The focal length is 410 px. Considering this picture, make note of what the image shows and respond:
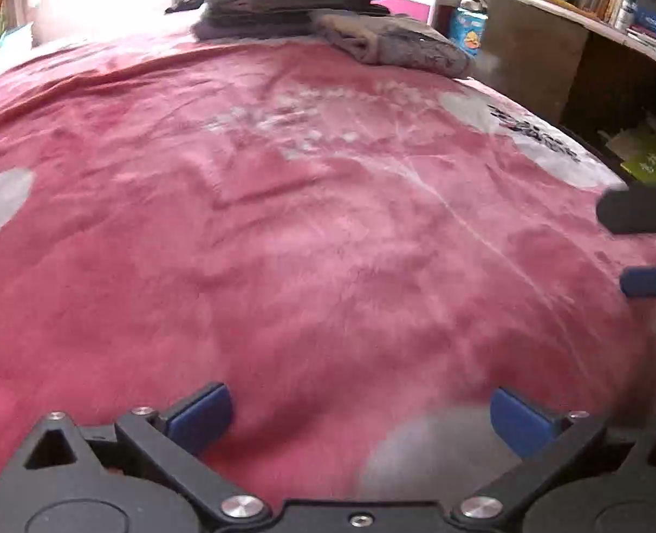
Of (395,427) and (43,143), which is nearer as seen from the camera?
(395,427)

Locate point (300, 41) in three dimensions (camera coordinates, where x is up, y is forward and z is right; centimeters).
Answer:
(34.3, 54.4, -4.8)

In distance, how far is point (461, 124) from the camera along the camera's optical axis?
0.359 meters

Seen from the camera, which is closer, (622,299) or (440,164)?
(622,299)

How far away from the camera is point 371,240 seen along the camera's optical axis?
224mm

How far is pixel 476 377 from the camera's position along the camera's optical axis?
0.165m

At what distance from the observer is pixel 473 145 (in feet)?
1.067

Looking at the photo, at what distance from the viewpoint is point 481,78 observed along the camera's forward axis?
44.98 inches

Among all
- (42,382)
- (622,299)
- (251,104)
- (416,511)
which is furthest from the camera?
(251,104)

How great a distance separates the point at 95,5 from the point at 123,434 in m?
3.704

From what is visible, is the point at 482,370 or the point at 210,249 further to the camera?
the point at 210,249

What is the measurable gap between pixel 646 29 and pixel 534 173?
1176 mm

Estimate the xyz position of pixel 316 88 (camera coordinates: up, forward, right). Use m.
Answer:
(0.187, 0.394, -0.015)

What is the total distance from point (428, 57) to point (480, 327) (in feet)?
1.419

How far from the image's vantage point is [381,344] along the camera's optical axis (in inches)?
6.87

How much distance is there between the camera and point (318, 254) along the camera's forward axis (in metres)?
0.214

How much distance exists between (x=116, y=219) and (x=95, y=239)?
20mm

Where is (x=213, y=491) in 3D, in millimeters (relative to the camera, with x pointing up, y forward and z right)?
(-39, 61, -21)

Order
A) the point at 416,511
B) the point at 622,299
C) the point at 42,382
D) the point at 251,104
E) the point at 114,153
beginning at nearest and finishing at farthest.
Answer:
the point at 416,511 < the point at 42,382 < the point at 622,299 < the point at 114,153 < the point at 251,104

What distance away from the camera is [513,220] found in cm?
24.7

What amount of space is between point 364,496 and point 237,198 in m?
0.187

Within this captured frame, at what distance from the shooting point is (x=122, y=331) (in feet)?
0.559

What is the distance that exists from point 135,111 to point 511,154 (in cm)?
35.8
